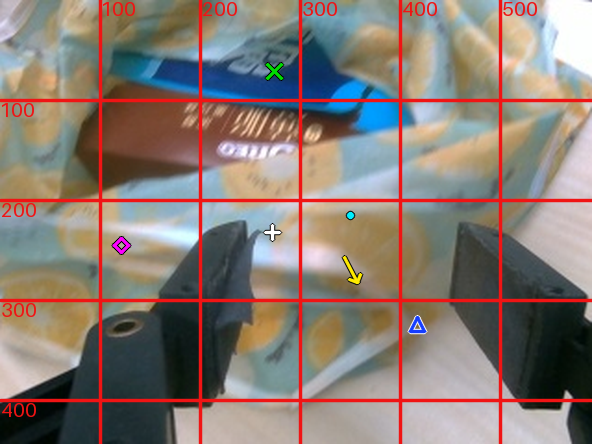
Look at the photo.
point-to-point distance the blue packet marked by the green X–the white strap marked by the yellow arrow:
14 cm
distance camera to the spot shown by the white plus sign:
17 cm
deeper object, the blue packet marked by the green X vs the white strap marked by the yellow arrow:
the blue packet
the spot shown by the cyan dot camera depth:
16 cm
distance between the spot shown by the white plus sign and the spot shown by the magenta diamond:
7 cm
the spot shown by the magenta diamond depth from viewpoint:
18 cm
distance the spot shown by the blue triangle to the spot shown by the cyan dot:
7 cm
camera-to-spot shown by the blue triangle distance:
18 cm
